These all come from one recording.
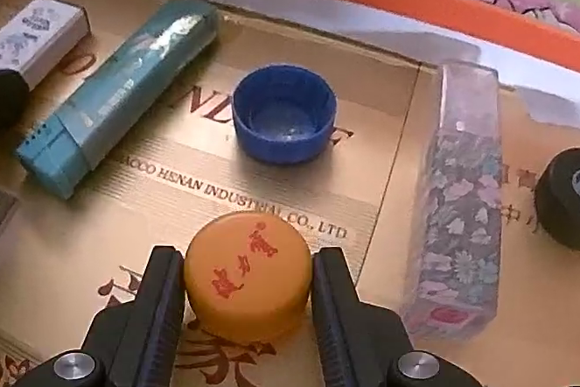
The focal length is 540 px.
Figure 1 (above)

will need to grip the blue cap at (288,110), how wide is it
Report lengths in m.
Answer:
0.030 meters
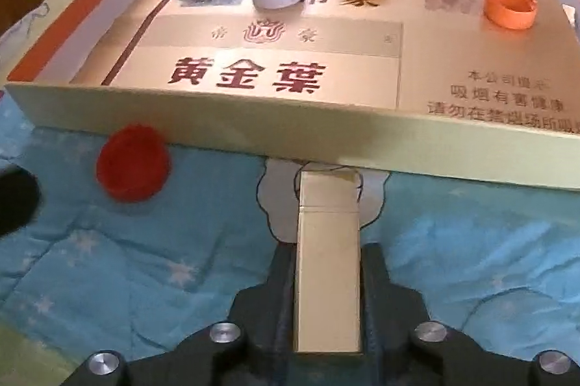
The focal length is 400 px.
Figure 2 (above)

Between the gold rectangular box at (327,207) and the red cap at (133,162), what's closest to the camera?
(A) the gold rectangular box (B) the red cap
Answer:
(A)
